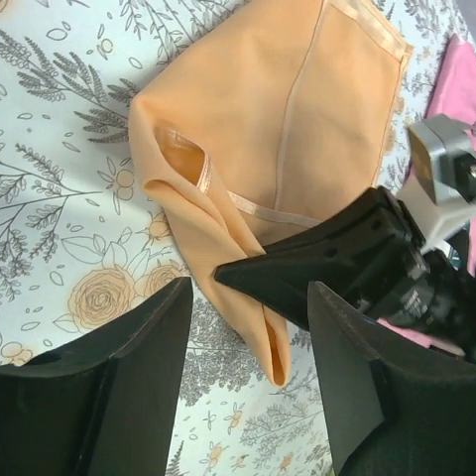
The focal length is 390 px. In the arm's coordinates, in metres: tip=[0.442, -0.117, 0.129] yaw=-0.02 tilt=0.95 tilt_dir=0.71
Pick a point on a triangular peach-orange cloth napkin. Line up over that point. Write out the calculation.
Triangular peach-orange cloth napkin: at (258, 133)
Going straight down, the gripper lands at: (114, 233)
Offset right in the picture ≈ 0.108 m
Offset up in the picture ≈ 0.053 m
Picture right, in the arm's axes = (cos(yaw), sin(yaw)) = (cos(-0.02), sin(-0.02)) = (1.000, -0.020)
Picture up, in the arm's axes = (-sin(yaw), cos(yaw)) = (0.020, 1.000)
Move = offset right * picture right + offset up * picture up = 0.108 * (1.000, -0.020) + 0.053 * (0.020, 1.000) = (0.109, 0.051) m
Target = tip + move = (0.442, -0.117) + (0.109, 0.051) = (0.551, -0.066) m
Length of the move = sqrt(0.109^2 + 0.051^2) = 0.120 m
Already lined up (within 0.02 m)? 0.120 >= 0.02, so no
